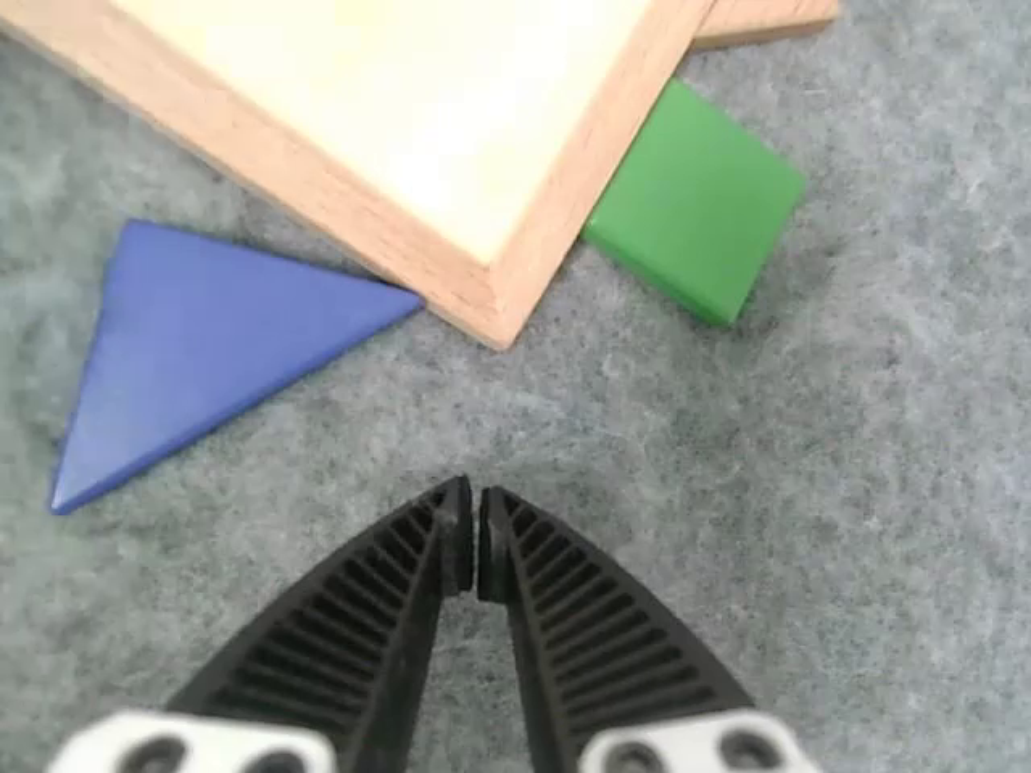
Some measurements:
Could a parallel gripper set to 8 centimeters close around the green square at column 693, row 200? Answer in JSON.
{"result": true}

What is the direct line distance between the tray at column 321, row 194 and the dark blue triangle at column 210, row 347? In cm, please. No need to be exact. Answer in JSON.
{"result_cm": 3}

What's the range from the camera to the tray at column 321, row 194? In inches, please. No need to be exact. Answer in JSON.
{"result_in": 5}

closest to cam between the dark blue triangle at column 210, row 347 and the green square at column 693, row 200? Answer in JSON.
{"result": "dark blue triangle"}

